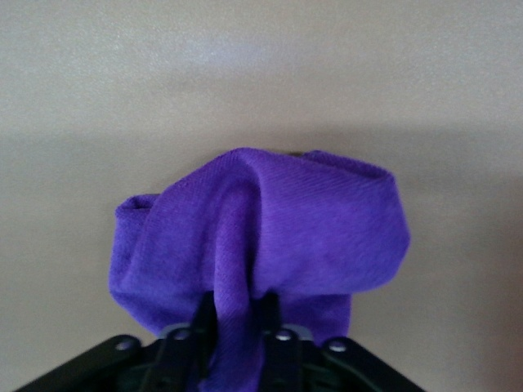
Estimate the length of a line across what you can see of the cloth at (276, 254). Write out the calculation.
Real size ≈ 12.6 cm
Edge pixels: (137, 320), (398, 197)
Size in pixels = sqrt((398 - 137)^2 + (320 - 197)^2) = 289 px
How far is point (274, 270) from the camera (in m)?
0.128
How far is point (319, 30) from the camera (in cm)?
13.5
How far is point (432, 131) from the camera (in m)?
0.144
